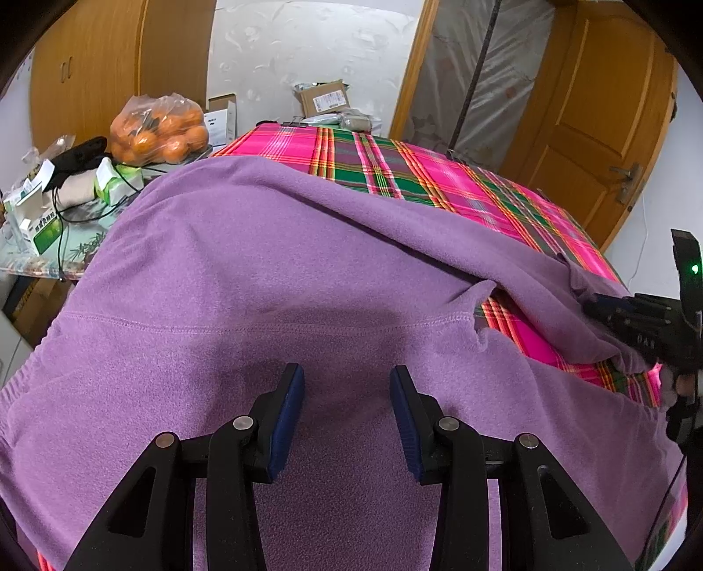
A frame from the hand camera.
### Note to self: check how much farther point 502,169 is from the camera than point 236,271. Report lengths in cm. Number only.
131.1

### Does point 202,410 or point 249,118 sit farther from the camera?
point 249,118

### How long would a straight line from point 245,366 to point 297,320 be? Report lengths in cm. Number only.
3.8

### What's the depth of point 479,97 in this frame? Report lengths in cm. Number only.
115.9

### What's the depth to point 297,320? Report lengths in cm. Number only.
14.3

